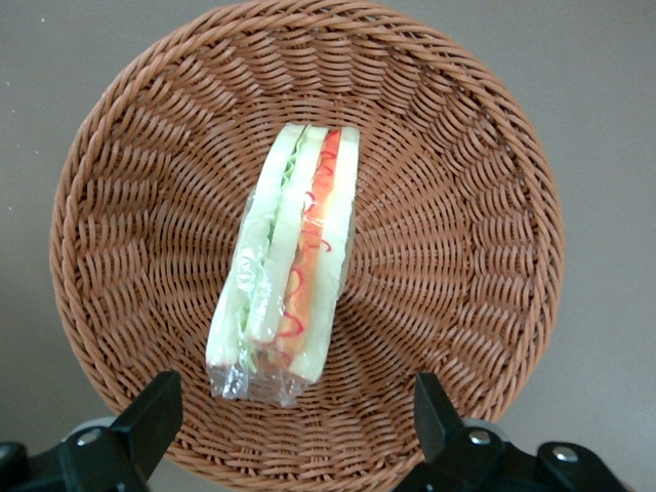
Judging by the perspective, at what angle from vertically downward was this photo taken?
around 8°
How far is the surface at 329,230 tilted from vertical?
around 61°
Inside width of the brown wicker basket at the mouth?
around 0.271m
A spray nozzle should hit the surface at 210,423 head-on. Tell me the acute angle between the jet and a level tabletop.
around 34°
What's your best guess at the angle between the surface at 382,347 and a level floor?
around 4°
